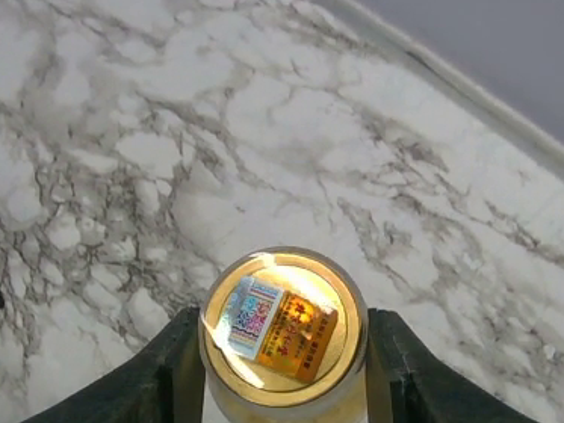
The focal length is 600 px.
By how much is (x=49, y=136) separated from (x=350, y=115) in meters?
0.25

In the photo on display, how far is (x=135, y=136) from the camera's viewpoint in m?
0.50

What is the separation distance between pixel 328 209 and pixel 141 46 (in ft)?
0.81

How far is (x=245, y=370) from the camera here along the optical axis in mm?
131

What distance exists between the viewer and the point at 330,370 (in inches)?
5.10

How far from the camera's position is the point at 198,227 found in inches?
17.74

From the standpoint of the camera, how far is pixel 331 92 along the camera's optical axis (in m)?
0.55

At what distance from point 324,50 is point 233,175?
179 millimetres

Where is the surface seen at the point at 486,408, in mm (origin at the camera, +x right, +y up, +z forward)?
(29, -28, 82)

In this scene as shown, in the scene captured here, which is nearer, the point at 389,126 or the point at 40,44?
the point at 389,126

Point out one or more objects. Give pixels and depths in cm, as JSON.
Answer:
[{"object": "printed sticker", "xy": [283, 336], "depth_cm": 13.3}]

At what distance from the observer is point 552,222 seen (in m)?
0.47

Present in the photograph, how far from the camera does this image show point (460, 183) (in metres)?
0.49

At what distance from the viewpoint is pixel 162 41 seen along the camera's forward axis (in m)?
0.57

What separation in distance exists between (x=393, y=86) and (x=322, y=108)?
7.5 cm

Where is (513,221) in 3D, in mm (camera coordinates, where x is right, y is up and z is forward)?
(187, -8, 470)

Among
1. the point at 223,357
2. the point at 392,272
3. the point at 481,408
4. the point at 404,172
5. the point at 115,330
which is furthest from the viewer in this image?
the point at 404,172

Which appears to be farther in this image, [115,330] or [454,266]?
[454,266]
